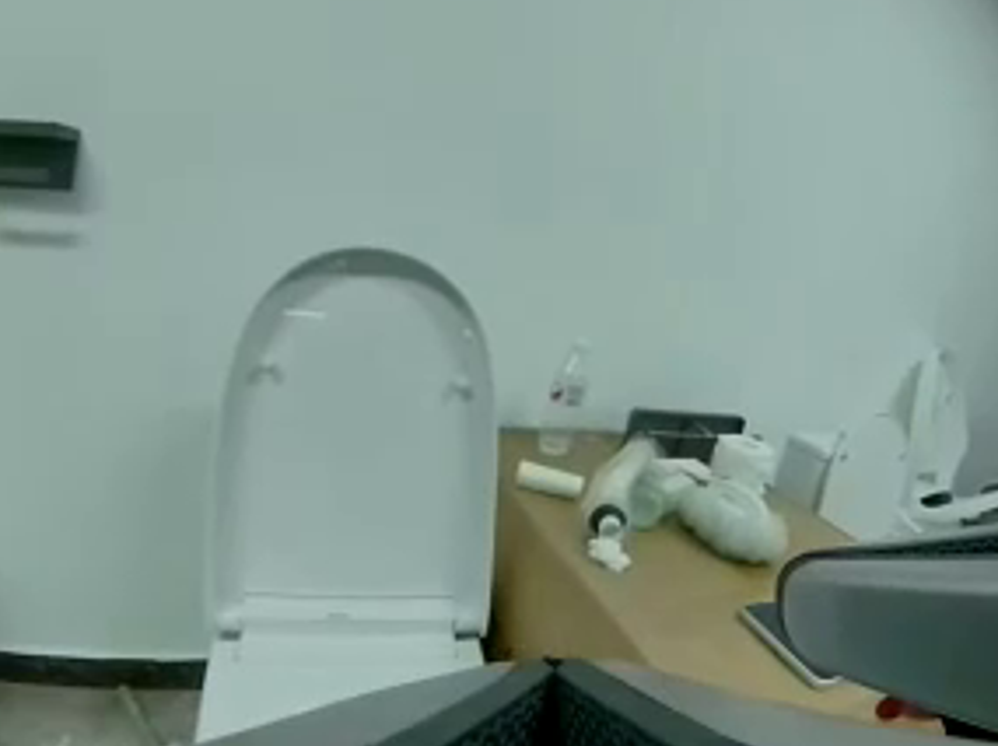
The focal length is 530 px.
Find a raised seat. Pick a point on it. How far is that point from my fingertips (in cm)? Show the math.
Where the fingertips would meet: at (588, 640), depth ≈ 11.0 cm
Raised seat: at (355, 439), depth ≈ 67.7 cm
Forward = object depth − fingertip depth = 67.7 − 11.0 = 56.7 cm
Right of the fingertips ≈ -27.0 cm
Down from the fingertips ≈ 0.2 cm
Straight-line distance = √(forward² + right² + down²) = √(56.7² + (-27.0)² + 0.2²) = 62.8 cm
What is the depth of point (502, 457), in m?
0.918
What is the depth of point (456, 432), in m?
0.722
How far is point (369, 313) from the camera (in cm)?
66.7
